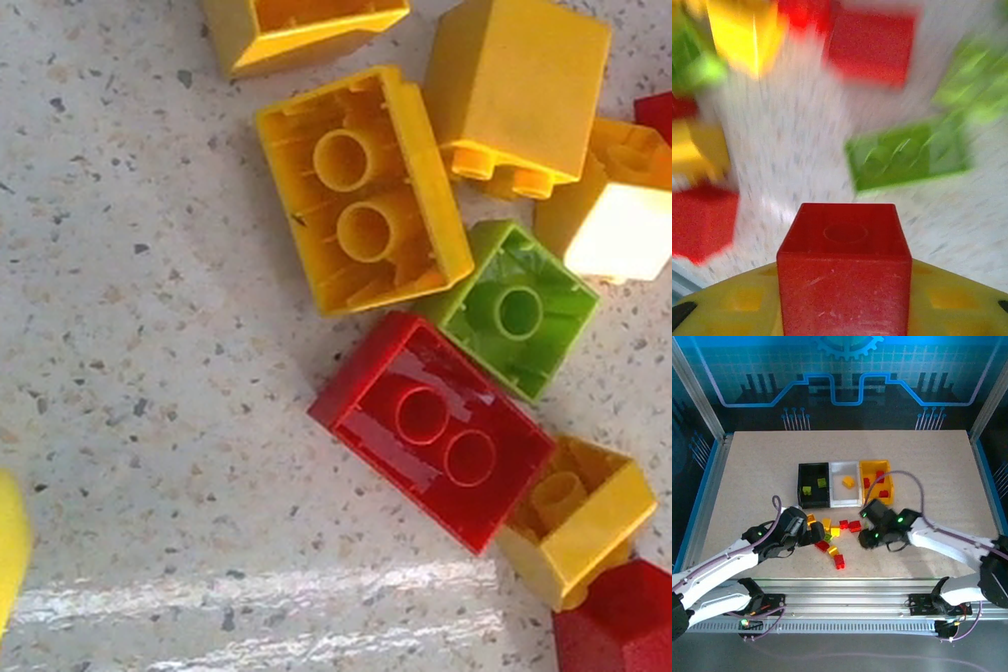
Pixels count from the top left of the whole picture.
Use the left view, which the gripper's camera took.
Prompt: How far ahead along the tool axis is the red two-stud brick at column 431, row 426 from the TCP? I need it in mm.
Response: approximately 69 mm

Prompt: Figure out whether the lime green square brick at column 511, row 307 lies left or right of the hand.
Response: right

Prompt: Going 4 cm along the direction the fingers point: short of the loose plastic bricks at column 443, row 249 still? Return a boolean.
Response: true

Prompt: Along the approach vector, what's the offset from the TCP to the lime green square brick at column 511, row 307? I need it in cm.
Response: approximately 9.2 cm

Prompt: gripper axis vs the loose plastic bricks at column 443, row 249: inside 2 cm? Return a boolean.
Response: true

